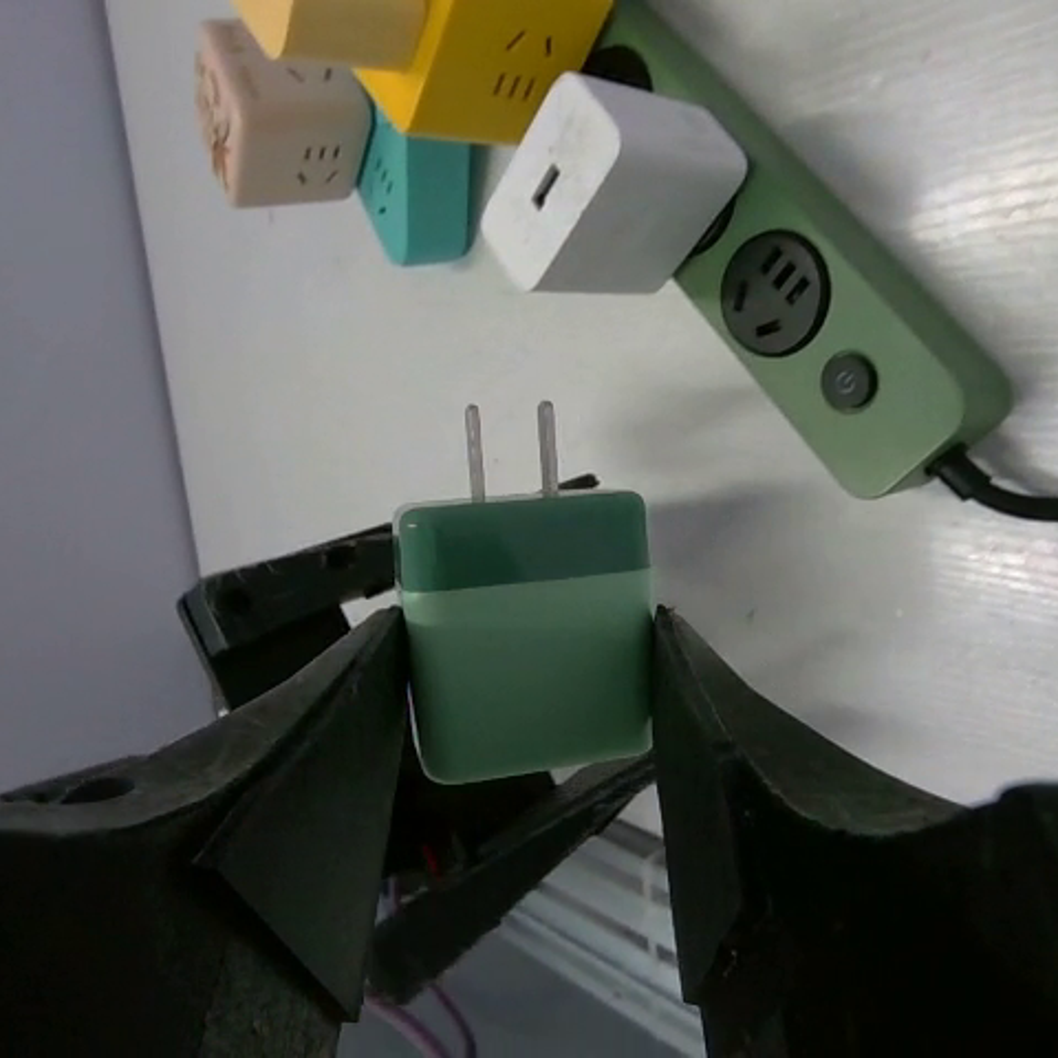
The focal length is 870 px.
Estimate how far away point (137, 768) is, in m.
0.08
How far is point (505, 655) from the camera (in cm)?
13.7
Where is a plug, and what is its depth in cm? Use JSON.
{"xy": [622, 175], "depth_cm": 22.2}
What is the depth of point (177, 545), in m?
0.73
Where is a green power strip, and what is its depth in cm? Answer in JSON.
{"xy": [882, 384], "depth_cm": 23.7}
